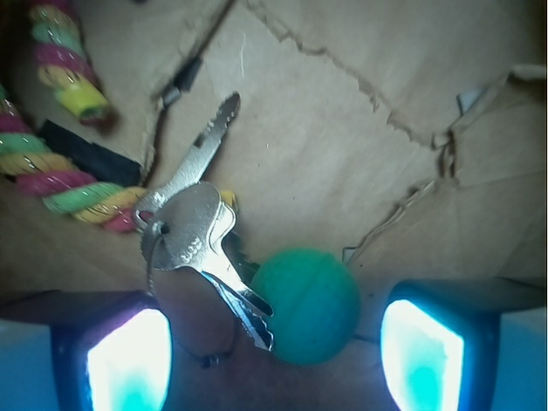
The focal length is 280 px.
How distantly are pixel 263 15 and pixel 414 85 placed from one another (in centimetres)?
6.6

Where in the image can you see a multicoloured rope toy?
(58, 181)

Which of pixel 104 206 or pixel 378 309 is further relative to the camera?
pixel 378 309

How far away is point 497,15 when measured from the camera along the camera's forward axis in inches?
4.05

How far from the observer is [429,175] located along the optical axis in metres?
0.113

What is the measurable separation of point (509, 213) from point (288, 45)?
0.114 m

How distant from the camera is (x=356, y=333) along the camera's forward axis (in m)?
0.121

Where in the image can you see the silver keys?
(199,231)

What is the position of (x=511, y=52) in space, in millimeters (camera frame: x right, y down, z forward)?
(105, -66, 104)

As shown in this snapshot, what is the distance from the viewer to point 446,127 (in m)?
0.110

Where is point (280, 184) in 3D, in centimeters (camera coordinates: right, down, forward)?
(0.8, -1.0, 11.9)

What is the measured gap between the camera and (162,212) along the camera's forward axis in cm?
9.7

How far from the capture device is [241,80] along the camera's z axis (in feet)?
0.363

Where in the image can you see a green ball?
(306, 304)

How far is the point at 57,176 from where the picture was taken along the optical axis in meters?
0.096

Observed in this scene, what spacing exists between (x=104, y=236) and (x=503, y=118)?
166 mm

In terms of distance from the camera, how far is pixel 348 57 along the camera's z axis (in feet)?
0.359

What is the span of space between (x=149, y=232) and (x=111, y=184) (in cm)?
2.8
